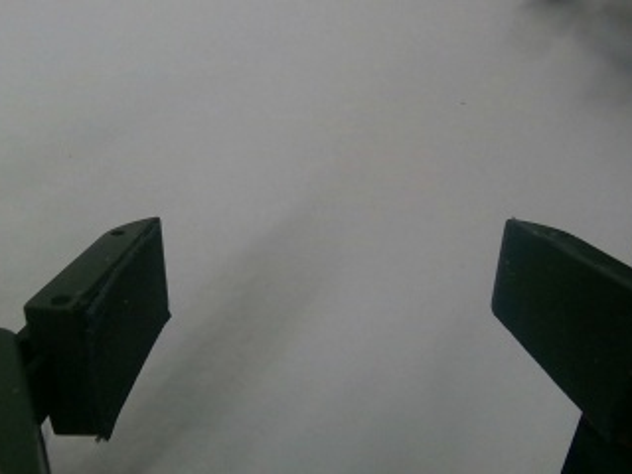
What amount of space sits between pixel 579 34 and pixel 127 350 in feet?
1.14

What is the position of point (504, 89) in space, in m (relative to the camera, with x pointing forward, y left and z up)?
(0.250, -0.106, 0.084)

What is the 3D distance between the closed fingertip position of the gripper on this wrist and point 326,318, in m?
0.06

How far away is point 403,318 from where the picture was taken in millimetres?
169

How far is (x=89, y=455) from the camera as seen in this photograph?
12.0cm

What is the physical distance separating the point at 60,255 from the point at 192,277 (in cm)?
4.5

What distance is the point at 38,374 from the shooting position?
62mm

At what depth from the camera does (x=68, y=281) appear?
6.9cm

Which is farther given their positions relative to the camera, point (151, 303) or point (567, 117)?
point (567, 117)

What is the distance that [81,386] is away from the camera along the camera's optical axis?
0.07 metres

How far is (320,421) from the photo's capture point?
144mm

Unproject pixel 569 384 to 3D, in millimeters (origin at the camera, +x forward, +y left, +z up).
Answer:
(84, -48, -28)

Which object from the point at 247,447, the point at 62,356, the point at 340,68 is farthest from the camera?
the point at 340,68

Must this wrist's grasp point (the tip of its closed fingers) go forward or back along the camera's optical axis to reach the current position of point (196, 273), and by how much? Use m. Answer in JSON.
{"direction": "forward", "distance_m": 0.039}

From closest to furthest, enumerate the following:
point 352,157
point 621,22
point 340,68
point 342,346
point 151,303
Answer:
point 151,303
point 342,346
point 352,157
point 340,68
point 621,22

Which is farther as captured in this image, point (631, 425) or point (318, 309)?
point (318, 309)

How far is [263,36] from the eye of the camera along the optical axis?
0.21 metres

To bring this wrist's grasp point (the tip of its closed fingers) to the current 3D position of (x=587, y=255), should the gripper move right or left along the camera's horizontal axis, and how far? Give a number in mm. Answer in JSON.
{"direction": "right", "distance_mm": 48}

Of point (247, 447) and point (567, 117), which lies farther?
point (567, 117)

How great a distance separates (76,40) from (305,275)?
0.466ft

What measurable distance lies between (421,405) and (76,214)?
0.14 meters

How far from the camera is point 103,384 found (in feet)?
0.22

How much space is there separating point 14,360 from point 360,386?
11.6 cm

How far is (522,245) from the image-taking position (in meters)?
0.10

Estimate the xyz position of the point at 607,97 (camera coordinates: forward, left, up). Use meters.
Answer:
(0.277, -0.180, 0.087)

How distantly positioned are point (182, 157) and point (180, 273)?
5.0 centimetres

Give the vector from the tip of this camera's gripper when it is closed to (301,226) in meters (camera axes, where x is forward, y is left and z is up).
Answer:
(0.060, 0.008, 0.006)
